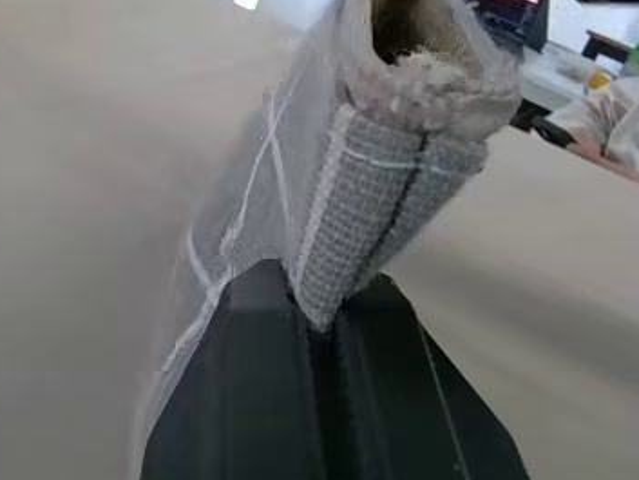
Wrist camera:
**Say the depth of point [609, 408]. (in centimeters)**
~29 centimeters

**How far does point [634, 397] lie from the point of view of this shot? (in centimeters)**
~31 centimeters

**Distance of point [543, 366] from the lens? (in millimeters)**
~299 millimeters

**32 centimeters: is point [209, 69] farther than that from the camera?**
yes

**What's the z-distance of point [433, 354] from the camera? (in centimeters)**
~7 centimeters

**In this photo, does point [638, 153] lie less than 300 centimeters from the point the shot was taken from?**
yes

